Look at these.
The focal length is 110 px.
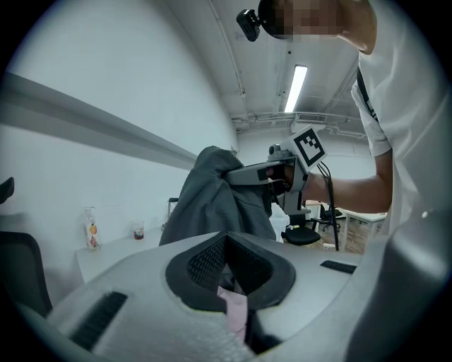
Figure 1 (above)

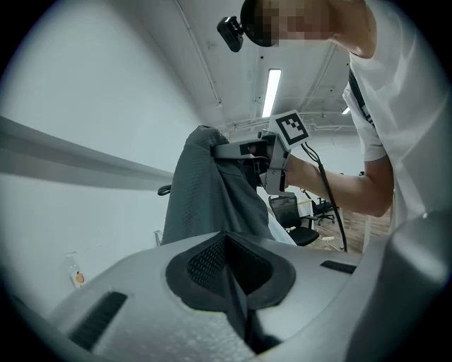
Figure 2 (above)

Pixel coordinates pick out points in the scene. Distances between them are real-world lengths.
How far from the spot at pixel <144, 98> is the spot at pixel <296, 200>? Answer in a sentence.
I get 8.0ft.
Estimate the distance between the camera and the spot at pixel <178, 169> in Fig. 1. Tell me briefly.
Estimated at 3.7ft.
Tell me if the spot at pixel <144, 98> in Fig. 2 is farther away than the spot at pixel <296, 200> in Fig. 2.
No
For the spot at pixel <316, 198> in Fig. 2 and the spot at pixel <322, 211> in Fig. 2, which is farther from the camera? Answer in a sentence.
I think the spot at pixel <316, 198> in Fig. 2.
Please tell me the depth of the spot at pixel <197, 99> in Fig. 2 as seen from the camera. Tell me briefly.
Somewhere near 6.0ft.
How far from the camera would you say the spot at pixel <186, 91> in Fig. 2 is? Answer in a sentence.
The camera is 5.1ft from the spot at pixel <186, 91> in Fig. 2.
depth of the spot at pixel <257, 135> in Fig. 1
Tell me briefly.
10.8ft or so.
